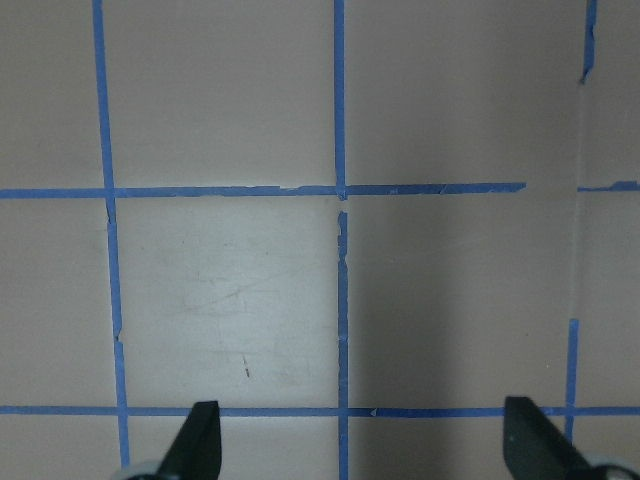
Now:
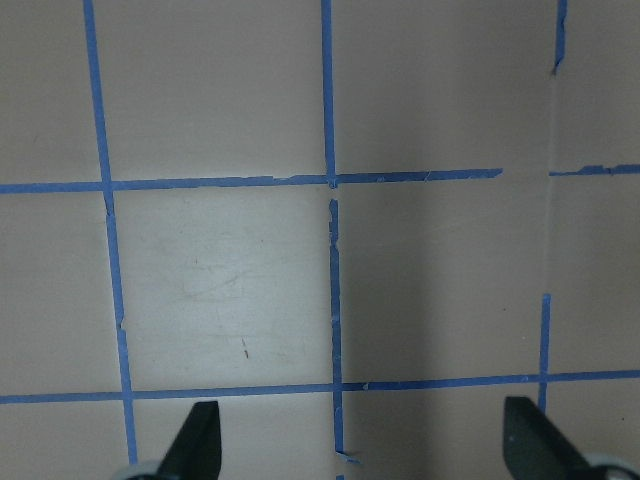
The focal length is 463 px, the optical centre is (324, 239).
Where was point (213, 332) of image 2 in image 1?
[213, 348]
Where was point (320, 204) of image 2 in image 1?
[329, 216]
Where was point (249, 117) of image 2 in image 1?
[256, 124]
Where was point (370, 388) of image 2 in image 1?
[378, 414]
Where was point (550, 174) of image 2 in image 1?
[578, 189]
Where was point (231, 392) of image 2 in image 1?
[230, 412]
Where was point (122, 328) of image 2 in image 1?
[119, 340]
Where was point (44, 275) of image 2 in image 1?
[43, 283]
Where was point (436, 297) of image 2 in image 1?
[451, 319]
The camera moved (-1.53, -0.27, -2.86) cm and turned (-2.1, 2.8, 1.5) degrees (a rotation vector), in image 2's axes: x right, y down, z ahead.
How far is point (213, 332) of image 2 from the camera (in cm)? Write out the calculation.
Same point in image 1: (213, 348)
Lens distortion: small
Without the rotation = (213, 348) rotated by (2.1, -2.8, -1.5) degrees = (192, 335)
Disparity in x = 192 - 213 = -21 px
Pixels from centre = 192 - 324 = -132 px
Depth = (focal length * move right - pixels from centre * move ahead) / disparity = (463 * (-1.53) - (-132) * (-2.86)) / (-21) = (-708.39 - 377.52) / (-21) = -1085.91 / (-21) = 51.7 cm
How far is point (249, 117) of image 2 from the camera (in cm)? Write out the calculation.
Same point in image 1: (256, 124)
Lens distortion: small
Without the rotation = (256, 124) rotated by (2.1, -2.8, -1.5) degrees = (229, 107)
Disparity in x = 229 - 249 = -20 px
Pixels from centre = 229 - 324 = -95 px
Depth = (focal length * move right - pixels from centre * move ahead) / disparity = (463 * (-1.53) - (-95) * (-2.86)) / (-20) = (-708.39 - 271.7) / (-20) = -980.09 / (-20) = 49.0 cm
